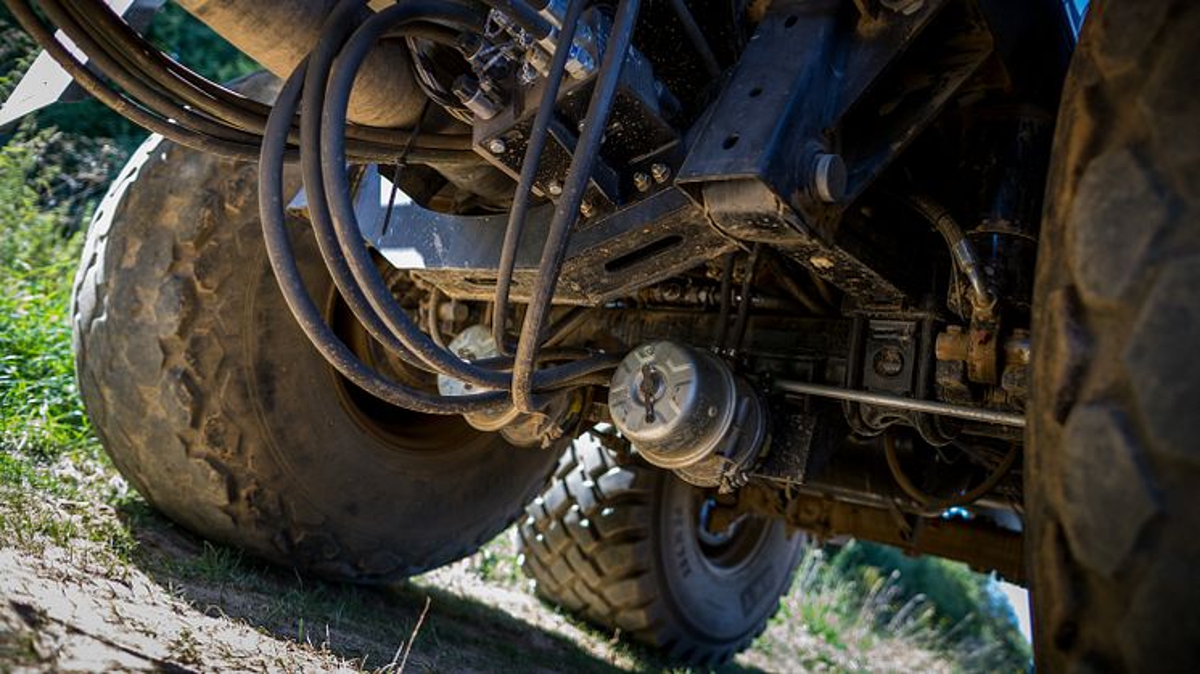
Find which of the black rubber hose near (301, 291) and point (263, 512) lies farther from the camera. point (263, 512)
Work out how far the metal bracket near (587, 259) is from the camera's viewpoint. 2.16m
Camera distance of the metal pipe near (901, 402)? 2.21m
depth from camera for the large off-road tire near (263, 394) 2.60m
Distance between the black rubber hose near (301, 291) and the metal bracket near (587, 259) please 0.44m
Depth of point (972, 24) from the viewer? 2.02m
